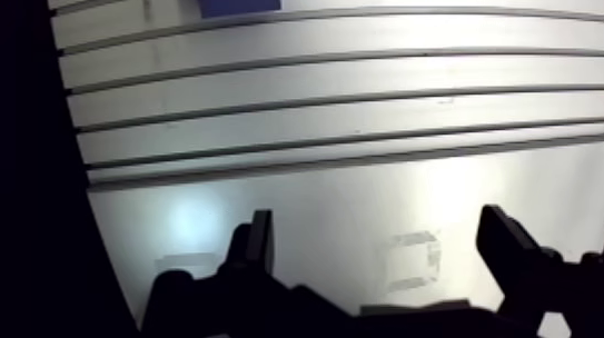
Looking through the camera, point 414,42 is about 0.462 meters away.
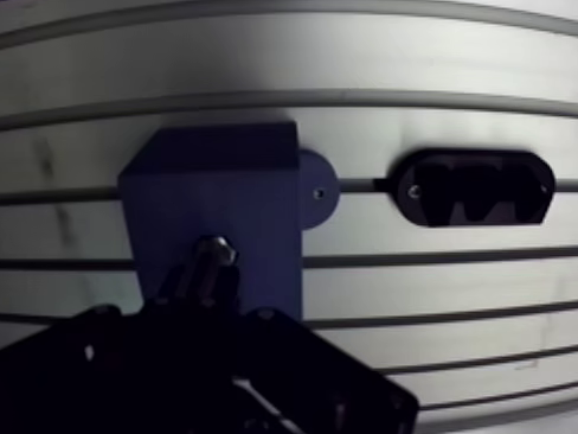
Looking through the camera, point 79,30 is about 0.215 meters away.
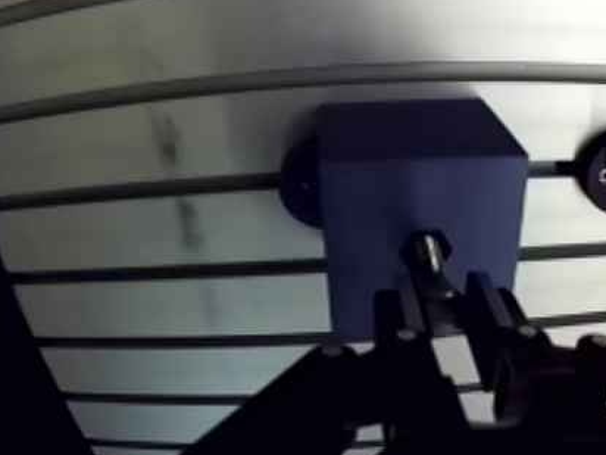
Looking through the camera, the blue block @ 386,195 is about 0.196 meters away.
